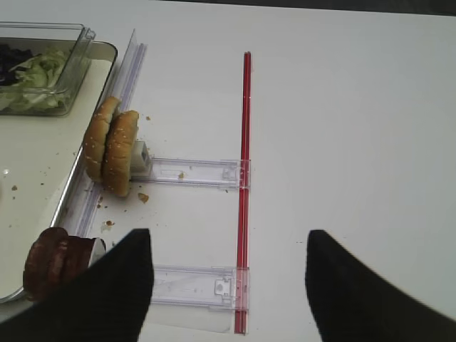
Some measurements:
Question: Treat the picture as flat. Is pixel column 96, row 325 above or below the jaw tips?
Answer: In the picture, pixel column 96, row 325 is below the jaw tips.

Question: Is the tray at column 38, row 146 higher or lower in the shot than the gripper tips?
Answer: The tray at column 38, row 146 is higher in the shot.

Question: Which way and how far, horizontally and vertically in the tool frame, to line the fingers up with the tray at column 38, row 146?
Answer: The gripper should go 0.23 metres left and 0.06 metres down.

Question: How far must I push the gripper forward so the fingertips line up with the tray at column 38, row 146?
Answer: 0.30 metres in the pointing direction.

